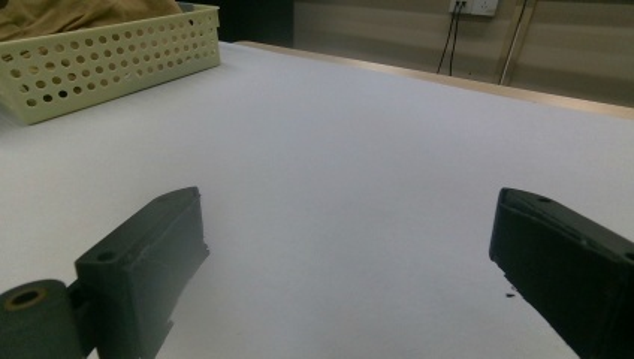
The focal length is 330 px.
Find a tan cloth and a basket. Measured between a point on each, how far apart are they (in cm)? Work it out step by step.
Tan cloth: pixel (32, 18), depth ≈ 38.5 cm
Basket: pixel (69, 71), depth ≈ 35.3 cm
Difference in the image plane ≈ 10.0 cm
Depth difference = 38.5 - 35.3 = 3.2 cm
Distance = sqrt(difference in the image plane^2 + depth difference^2) = sqrt(10.0^2 + 3.2^2) = 10.5 cm
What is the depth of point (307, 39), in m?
1.708
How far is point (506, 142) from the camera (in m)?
0.299
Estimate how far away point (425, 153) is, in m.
0.287
